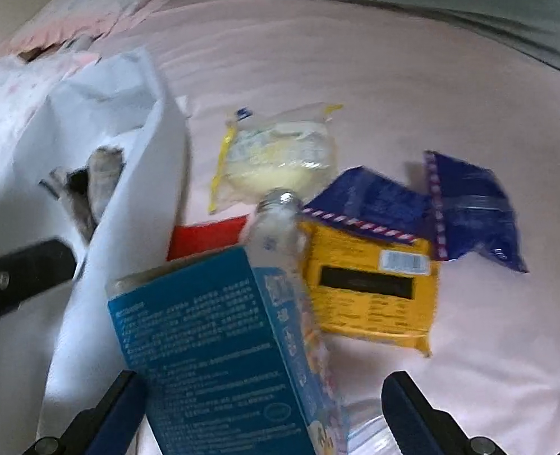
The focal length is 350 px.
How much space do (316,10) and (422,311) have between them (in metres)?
0.45

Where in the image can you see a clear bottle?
[278, 225]

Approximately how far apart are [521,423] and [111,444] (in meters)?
0.21

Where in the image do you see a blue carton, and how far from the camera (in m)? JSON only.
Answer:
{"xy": [229, 381], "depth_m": 0.091}

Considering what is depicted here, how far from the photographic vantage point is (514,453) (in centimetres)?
13.2

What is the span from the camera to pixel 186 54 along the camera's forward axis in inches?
16.05

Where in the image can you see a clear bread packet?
(275, 152)

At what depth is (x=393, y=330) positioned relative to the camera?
0.542 feet

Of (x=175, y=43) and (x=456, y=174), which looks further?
(x=175, y=43)

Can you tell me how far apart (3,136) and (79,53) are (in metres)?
0.21

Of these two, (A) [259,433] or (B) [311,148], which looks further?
(B) [311,148]

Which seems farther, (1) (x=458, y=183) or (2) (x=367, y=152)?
(2) (x=367, y=152)

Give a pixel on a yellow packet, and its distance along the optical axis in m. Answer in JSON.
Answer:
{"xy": [371, 292], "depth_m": 0.176}

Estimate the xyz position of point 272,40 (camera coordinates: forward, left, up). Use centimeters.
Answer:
(38.8, 0.5, 23.6)

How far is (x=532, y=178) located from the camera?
0.23 metres

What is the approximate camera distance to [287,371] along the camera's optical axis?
0.09 m

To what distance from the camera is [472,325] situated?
0.18 m

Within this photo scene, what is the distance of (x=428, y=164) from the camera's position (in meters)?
0.21

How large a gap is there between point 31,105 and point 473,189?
0.51 meters

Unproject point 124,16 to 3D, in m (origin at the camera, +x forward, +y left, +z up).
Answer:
(0.533, 0.287, 0.426)

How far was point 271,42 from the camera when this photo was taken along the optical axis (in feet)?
1.26
